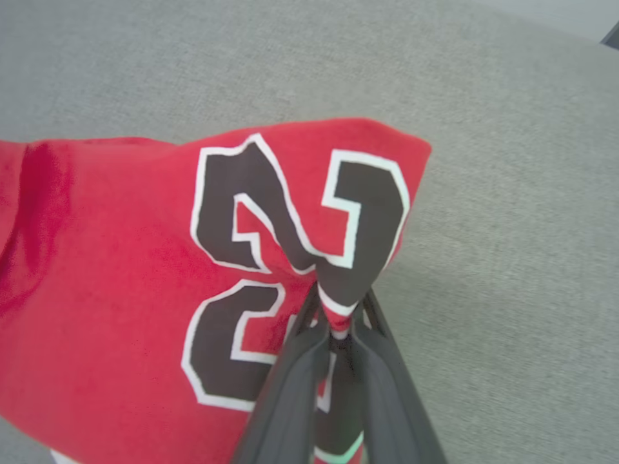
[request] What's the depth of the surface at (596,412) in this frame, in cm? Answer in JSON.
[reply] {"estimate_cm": 16.0}
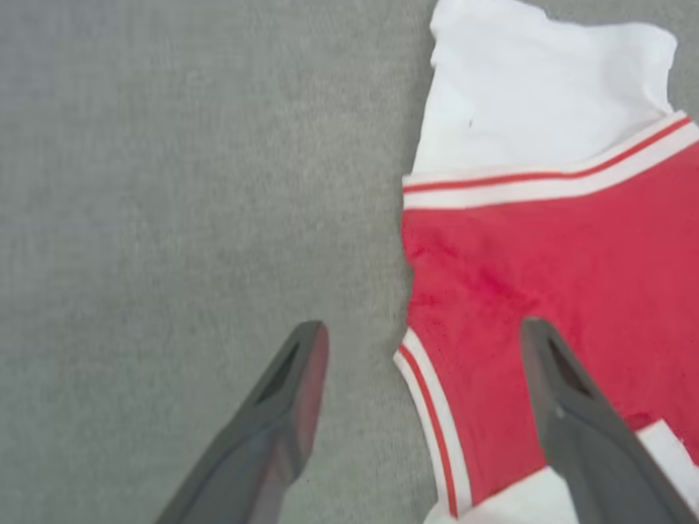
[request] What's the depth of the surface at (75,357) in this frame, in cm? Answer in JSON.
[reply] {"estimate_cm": 22.1}
